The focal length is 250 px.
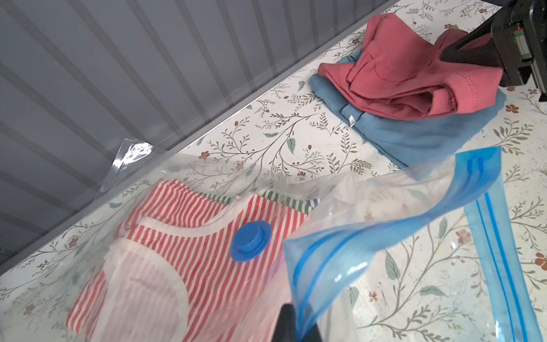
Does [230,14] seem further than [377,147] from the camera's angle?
Yes

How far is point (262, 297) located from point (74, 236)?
34.3cm

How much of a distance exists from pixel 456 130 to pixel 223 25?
383mm

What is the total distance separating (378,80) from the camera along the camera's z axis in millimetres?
378

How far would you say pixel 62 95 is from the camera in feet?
1.24

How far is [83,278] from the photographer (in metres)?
0.39

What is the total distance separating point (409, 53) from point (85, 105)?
493mm

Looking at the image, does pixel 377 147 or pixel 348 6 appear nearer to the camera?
pixel 377 147

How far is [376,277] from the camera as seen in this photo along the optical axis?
27.7cm

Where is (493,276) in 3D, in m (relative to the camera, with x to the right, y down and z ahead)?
(0.229, 0.103, 0.244)

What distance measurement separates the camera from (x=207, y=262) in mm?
318

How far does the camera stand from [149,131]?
1.543 ft

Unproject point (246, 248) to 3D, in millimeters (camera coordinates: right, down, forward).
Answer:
(-30, 85, 302)

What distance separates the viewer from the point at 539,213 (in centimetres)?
25.9

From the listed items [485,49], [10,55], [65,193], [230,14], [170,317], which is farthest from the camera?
[65,193]

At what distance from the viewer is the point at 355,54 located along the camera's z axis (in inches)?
16.99

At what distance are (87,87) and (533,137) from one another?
612 mm

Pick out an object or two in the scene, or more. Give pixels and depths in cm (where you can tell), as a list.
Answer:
- folded blue garment [422,134]: 33.3 cm
- round blue valve cap [250,240]: 30.2 cm
- vacuum bag [364,236]
